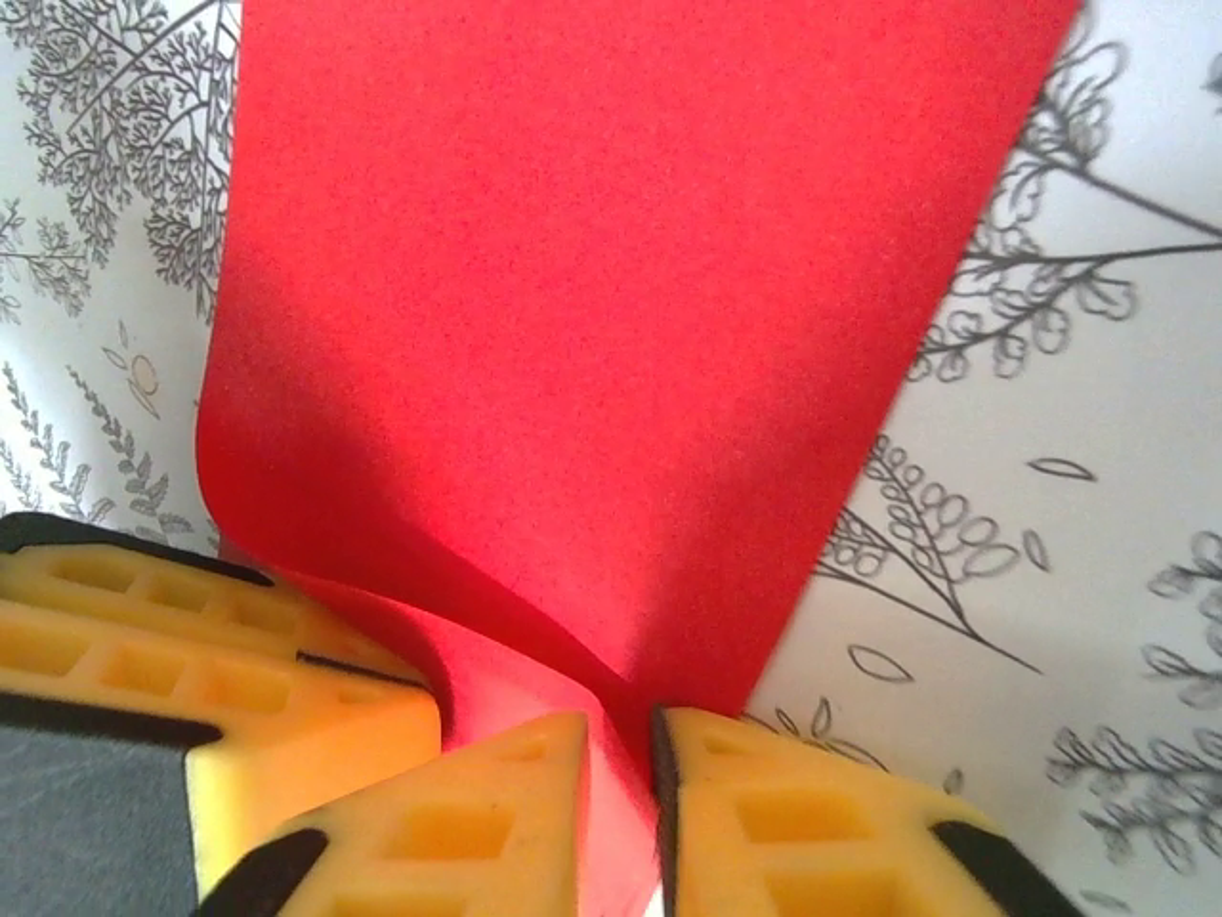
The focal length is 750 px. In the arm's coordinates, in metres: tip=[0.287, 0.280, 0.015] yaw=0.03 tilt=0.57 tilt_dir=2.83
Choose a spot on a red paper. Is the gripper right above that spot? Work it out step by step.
Red paper: pixel (583, 277)
Where the gripper would land: (639, 727)
Offset right in the picture ≈ -0.006 m
Offset up in the picture ≈ 0.056 m
Picture right, in the arm's axes = (cos(yaw), sin(yaw)) = (cos(0.03), sin(0.03)) = (1.000, 0.030)
Picture up, in the arm's axes = (-sin(yaw), cos(yaw)) = (-0.030, 1.000)
Move = offset right * picture right + offset up * picture up = -0.006 * (1.000, 0.030) + 0.056 * (-0.030, 1.000) = (-0.008, 0.056) m
Target = tip + move = (0.287, 0.280) + (-0.008, 0.056) = (0.279, 0.336) m
Length of the move = sqrt((-0.008)^2 + 0.056^2) = 0.057 m
Lined up (within 0.02 m)? 0.057 >= 0.02, so no
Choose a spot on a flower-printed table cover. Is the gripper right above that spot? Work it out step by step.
Flower-printed table cover: pixel (1003, 639)
Where the gripper would land: (639, 727)
Offset right in the picture ≈ 0.040 m
Offset up in the picture ≈ 0.022 m
Picture right, in the arm's axes = (cos(yaw), sin(yaw)) = (cos(0.03), sin(0.03)) = (1.000, 0.030)
Picture up, in the arm's axes = (-sin(yaw), cos(yaw)) = (-0.030, 1.000)
Move = offset right * picture right + offset up * picture up = 0.040 * (1.000, 0.030) + 0.022 * (-0.030, 1.000) = (0.039, 0.023) m
Target = tip + move = (0.287, 0.280) + (0.039, 0.023) = (0.326, 0.303) m
Length of the move = sqrt(0.039^2 + 0.023^2) = 0.045 m
Lined up (within 0.02 m)? 0.045 >= 0.02, so no
